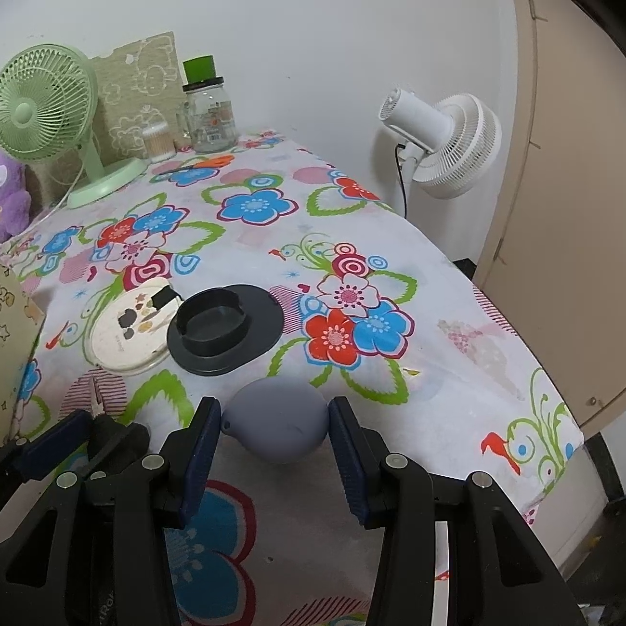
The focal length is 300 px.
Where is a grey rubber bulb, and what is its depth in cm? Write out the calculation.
Location: (277, 416)
Opposite edges: (253, 454), (304, 381)
Apparent size = sqrt((304 - 253)^2 + (454 - 381)^2) = 89 px
Real size ≈ 3.7 cm
Depth = focal length * real size / apparent size = 300 * 3.7 / 89 = 12.5 cm
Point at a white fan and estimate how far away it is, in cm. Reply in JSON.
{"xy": [453, 137], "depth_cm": 44.0}
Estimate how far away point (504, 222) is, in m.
0.833
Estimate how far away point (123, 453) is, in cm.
11.6
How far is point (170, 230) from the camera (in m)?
0.276
